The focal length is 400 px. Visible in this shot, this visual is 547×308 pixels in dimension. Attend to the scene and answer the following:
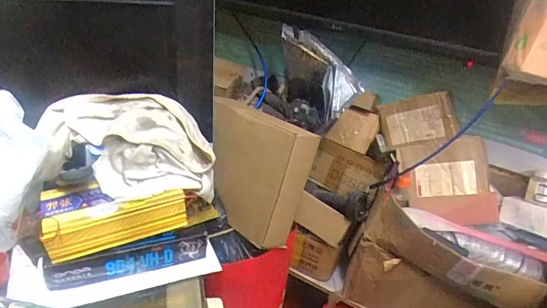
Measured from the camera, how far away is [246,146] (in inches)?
38.06

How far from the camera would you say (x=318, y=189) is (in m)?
1.141

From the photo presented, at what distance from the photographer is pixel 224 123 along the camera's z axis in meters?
1.003

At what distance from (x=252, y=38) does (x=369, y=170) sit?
0.600 m

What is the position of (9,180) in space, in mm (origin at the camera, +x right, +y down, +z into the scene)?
(-439, 44, 659)

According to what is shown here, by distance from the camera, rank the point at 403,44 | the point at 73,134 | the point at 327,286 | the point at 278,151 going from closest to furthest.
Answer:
1. the point at 73,134
2. the point at 278,151
3. the point at 403,44
4. the point at 327,286

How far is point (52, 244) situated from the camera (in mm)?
602

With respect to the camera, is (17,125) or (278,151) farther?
(278,151)

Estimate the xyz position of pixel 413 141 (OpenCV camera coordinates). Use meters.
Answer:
(0.363, -0.034, 1.028)

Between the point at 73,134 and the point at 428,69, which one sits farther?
the point at 428,69

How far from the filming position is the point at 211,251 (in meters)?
0.763

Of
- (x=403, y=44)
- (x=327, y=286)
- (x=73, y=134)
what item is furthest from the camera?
(x=327, y=286)

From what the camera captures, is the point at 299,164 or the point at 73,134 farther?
the point at 299,164

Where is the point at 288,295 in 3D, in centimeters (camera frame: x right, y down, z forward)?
(5.4, 49.3, 138.4)

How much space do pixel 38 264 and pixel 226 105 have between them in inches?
22.11

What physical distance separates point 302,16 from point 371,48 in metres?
0.211

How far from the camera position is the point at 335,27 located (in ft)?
3.394

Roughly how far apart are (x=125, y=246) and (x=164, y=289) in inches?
4.17

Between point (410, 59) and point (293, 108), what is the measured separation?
342 millimetres

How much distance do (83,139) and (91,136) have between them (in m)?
0.013

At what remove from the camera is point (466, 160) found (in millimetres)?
958

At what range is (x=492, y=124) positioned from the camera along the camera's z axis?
0.985m

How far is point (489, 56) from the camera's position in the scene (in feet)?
2.745
